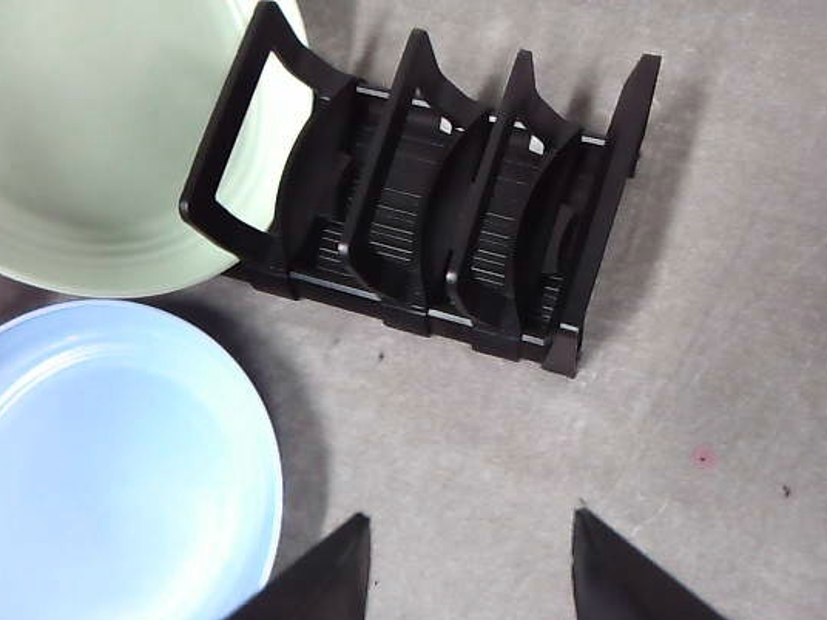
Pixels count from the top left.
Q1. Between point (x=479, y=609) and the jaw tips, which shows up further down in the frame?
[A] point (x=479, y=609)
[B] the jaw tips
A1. [A] point (x=479, y=609)

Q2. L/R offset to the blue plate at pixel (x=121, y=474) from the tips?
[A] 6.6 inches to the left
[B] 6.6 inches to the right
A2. [A] 6.6 inches to the left

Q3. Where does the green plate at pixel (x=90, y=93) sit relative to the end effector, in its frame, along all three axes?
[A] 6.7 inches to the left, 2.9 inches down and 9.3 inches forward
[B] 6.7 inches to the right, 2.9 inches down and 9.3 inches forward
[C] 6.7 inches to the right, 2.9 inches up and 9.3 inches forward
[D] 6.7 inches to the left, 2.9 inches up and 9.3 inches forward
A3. [D] 6.7 inches to the left, 2.9 inches up and 9.3 inches forward

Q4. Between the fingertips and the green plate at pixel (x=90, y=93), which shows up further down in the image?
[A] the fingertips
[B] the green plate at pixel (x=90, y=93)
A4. [A] the fingertips

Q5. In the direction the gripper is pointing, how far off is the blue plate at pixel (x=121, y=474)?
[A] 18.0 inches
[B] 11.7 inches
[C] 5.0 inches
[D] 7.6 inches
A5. [D] 7.6 inches

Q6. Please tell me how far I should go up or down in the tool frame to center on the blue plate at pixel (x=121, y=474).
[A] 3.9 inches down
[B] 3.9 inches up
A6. [A] 3.9 inches down

